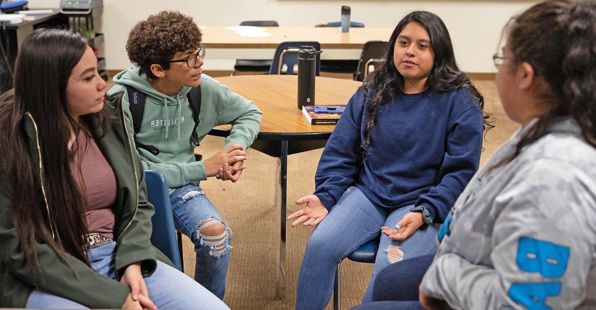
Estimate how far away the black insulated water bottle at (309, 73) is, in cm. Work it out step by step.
Edges: (311, 46), (301, 109)
Physical size ~ 27.0 cm
Size in the image = sqrt((311 - 301)**2 + (109 - 46)**2) = 64 px
Focal length ~ 490 px
Distance from the camera = focal length * physical size / size in the image = 490 * 27.0 / 64 = 206.7 cm
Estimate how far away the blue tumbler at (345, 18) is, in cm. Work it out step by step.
Edges: (346, 5), (345, 32)
Physical size ~ 21.6 cm
Size in the image = sqrt((346 - 345)**2 + (32 - 5)**2) = 27 px
Distance from the camera = focal length * physical size / size in the image = 490 * 21.6 / 27 = 392.0 cm
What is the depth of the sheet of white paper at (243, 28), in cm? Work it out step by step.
Edges: (225, 29), (265, 28)
Physical size ~ 32.7 cm
Size in the image = sqrt((265 - 225)**2 + (29 - 28)**2) = 40 px
Distance from the camera = focal length * physical size / size in the image = 490 * 32.7 / 40 = 400.6 cm
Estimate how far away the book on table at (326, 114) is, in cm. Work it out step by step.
Edges: (301, 109), (344, 108)
Physical size ~ 16.9 cm
Size in the image = sqrt((344 - 301)**2 + (109 - 108)**2) = 43 px
Distance from the camera = focal length * physical size / size in the image = 490 * 16.9 / 43 = 192.6 cm
